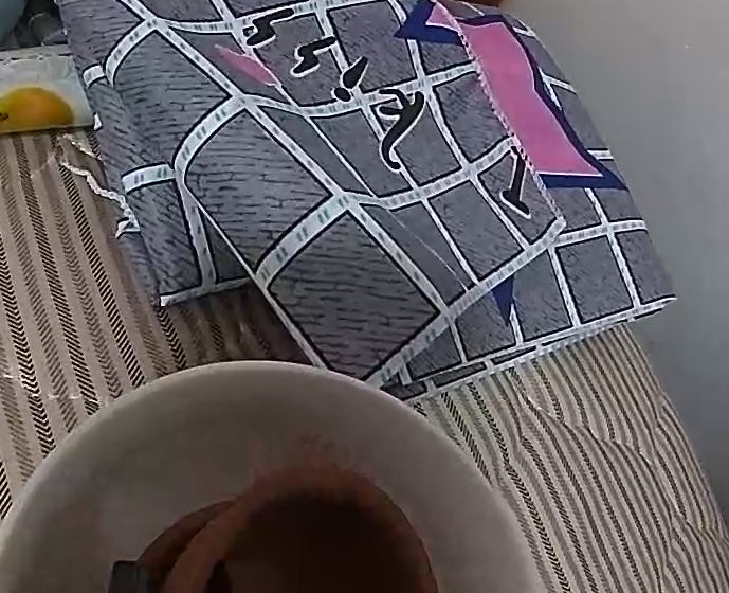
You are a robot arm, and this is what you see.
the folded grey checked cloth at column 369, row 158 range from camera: 24.0 cm
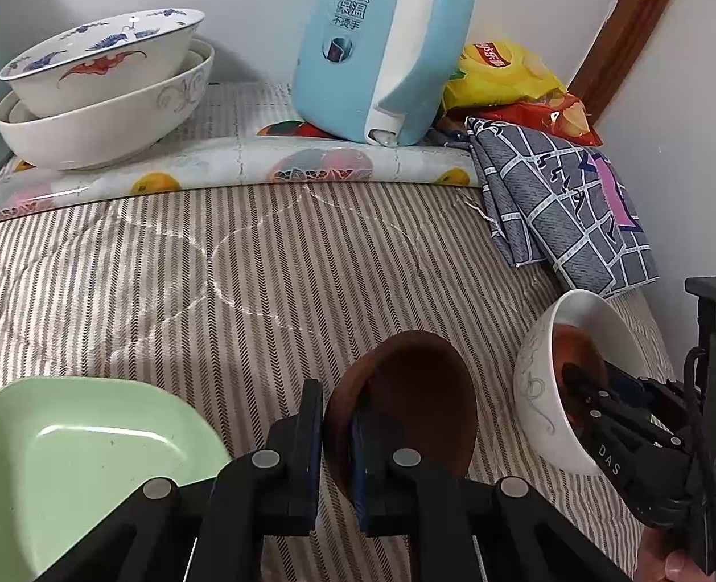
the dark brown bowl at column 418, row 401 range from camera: 12.9 cm
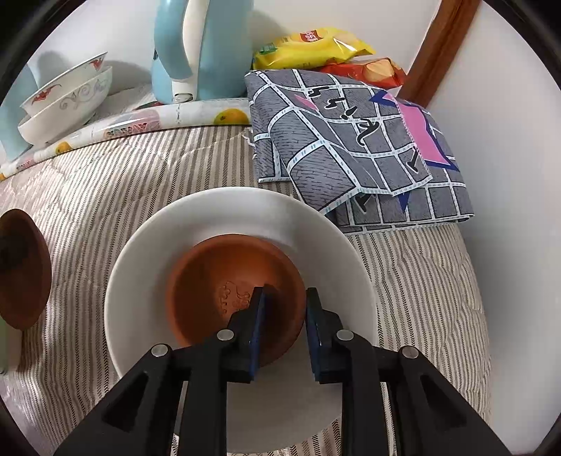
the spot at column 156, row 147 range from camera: 18.7 cm
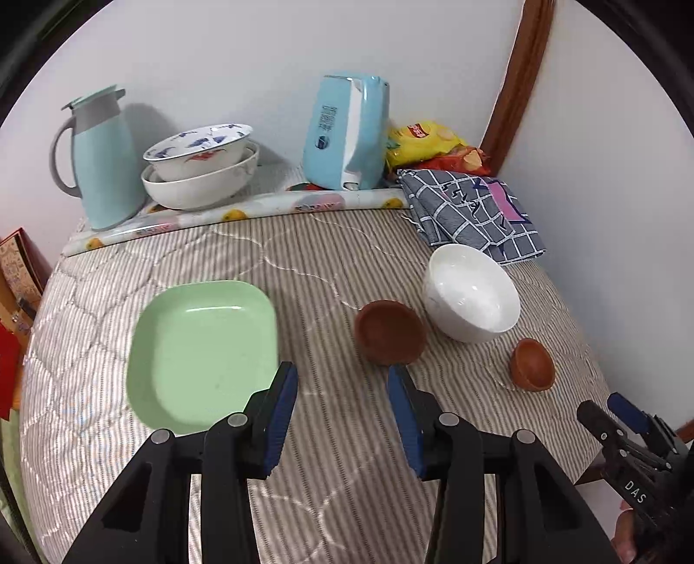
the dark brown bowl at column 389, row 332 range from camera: 26.5 cm
